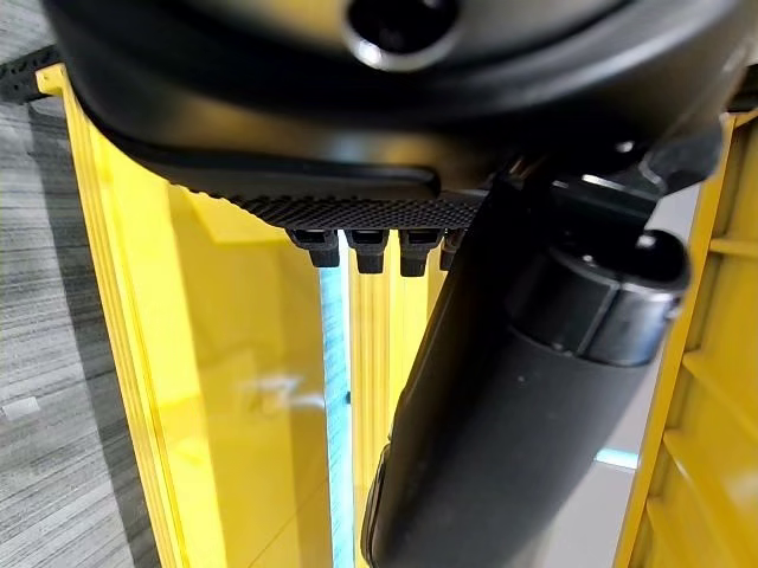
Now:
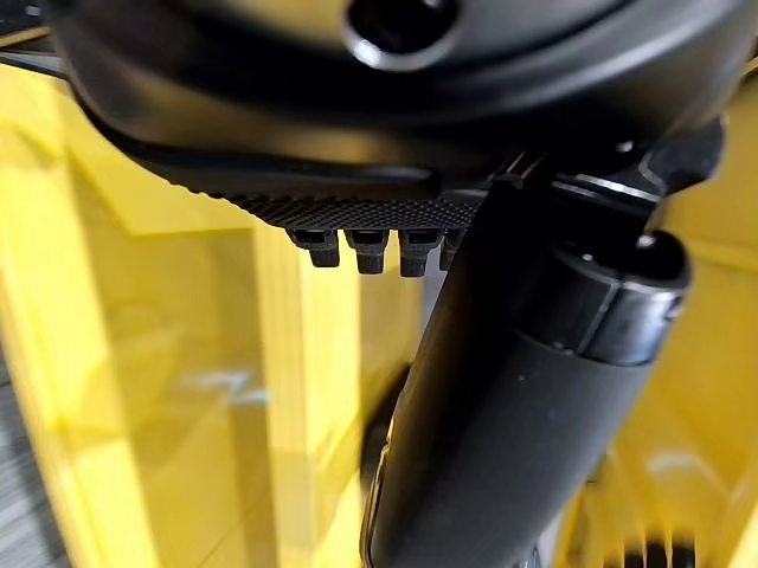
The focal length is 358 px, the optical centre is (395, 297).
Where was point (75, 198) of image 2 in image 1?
[171, 212]
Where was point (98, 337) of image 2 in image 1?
[186, 337]
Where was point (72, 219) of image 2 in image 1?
[169, 231]
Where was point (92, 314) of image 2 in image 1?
[182, 315]
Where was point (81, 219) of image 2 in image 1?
[175, 231]
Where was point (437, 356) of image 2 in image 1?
on the gripper
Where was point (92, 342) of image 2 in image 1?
[181, 341]
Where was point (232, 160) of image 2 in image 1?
on the gripper
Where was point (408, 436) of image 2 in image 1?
on the gripper
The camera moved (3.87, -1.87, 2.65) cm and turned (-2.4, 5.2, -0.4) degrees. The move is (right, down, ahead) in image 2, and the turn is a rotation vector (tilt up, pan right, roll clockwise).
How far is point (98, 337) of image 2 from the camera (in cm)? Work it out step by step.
In image 1: (186, 337)
Lens distortion: small
With the camera's turn undone = (186, 337) rotated by (2.4, -5.2, 0.4) degrees = (141, 322)
Shift in x = 141 - 98 = 43 px
Pixels from centre = 141 - 395 = -254 px
Depth = (focal length * move right - pixels from centre * move ahead) / shift = (358 * 3.87 - (-254) * 2.65) / 43 = (1385.46 - (-673.1)) / 43 = 2058.56 / 43 = 47.9 cm
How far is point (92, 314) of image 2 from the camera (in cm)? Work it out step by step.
In image 1: (182, 315)
Lens distortion: small
With the camera's turn undone = (182, 315) rotated by (2.4, -5.2, 0.4) degrees = (136, 299)
Shift in x = 136 - 92 = 44 px
Pixels from centre = 136 - 395 = -259 px
Depth = (focal length * move right - pixels from centre * move ahead) / shift = (358 * 3.87 - (-259) * 2.65) / 44 = (1385.46 - (-686.35)) / 44 = 2071.81 / 44 = 47.1 cm
